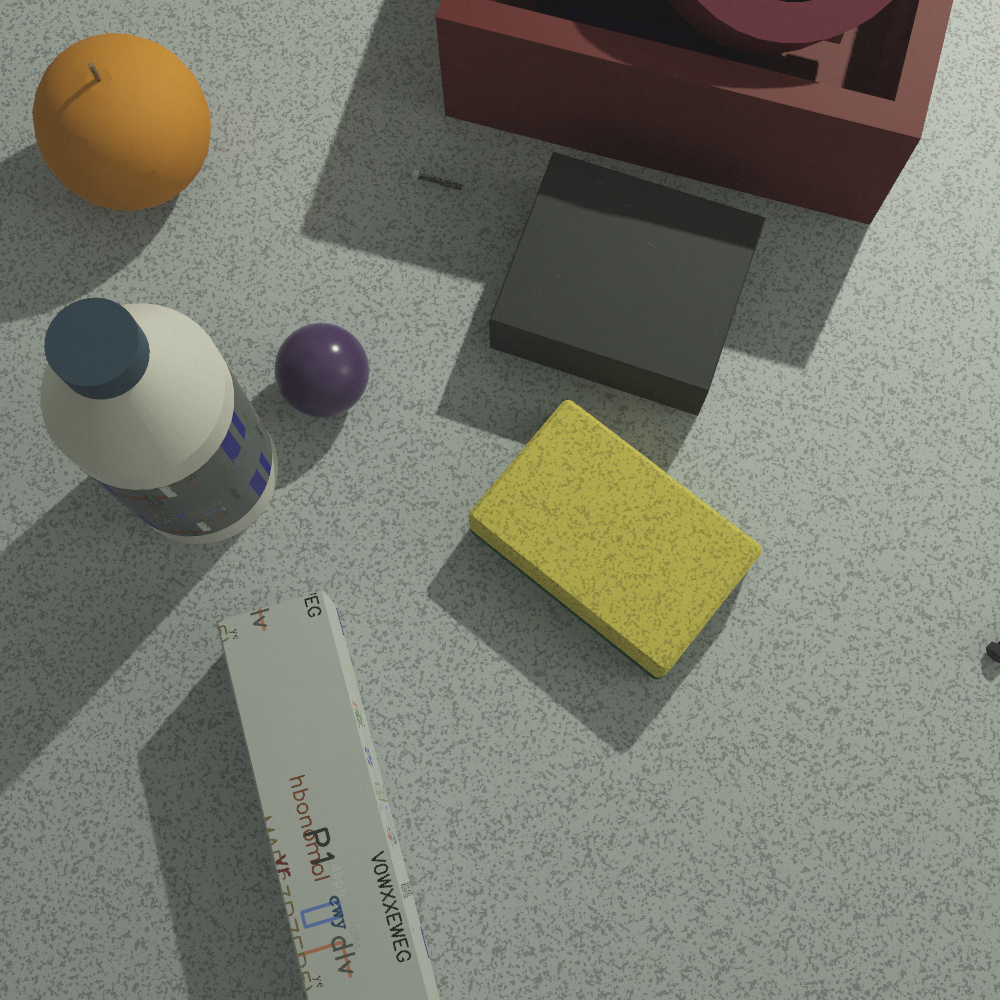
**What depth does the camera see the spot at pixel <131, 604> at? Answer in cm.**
Depth: 54.2cm.

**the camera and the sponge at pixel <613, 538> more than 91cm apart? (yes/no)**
no

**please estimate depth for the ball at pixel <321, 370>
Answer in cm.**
I'd estimate 52.6cm.

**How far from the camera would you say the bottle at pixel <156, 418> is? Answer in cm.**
Roughly 43.3cm from the viewpoint.

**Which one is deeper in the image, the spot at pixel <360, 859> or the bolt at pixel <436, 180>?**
The bolt at pixel <436, 180>, by depth.

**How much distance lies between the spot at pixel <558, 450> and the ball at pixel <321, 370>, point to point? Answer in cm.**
Best guess: 10.2cm.

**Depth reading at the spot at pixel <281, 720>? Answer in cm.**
It's 49.0cm away.

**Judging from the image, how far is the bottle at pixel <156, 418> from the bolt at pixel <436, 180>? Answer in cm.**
Roughly 21.1cm in a straight line.

